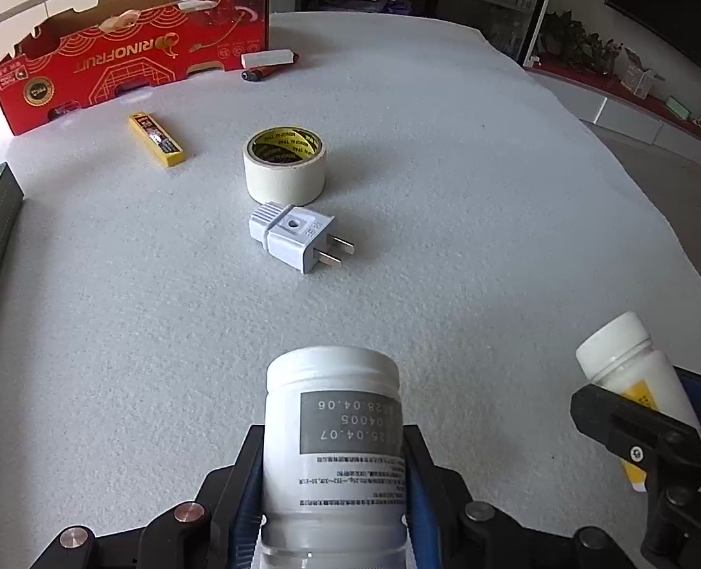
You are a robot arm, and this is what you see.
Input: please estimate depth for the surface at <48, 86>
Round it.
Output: 0.27 m
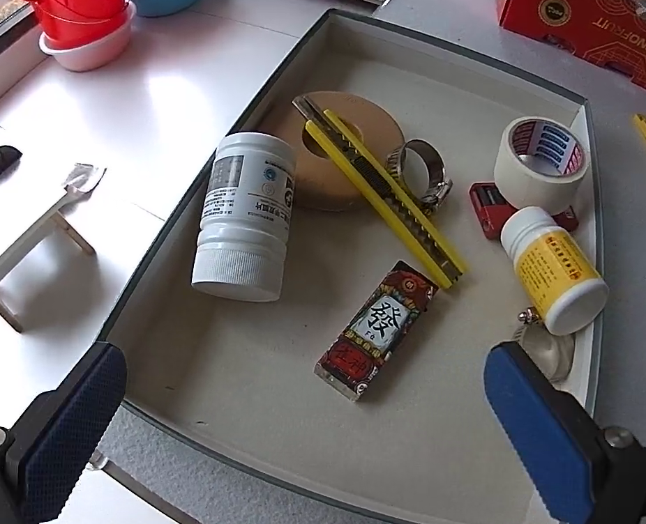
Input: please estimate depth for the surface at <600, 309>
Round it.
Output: 0.17 m
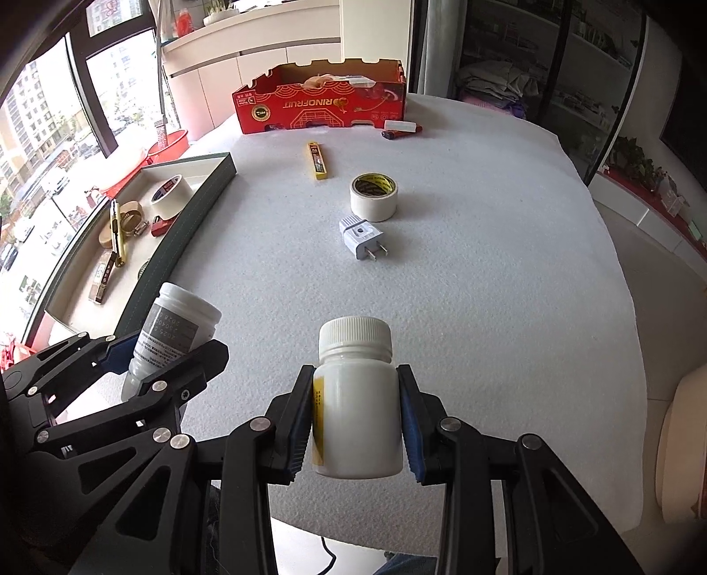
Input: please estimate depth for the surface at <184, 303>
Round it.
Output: 0.11 m
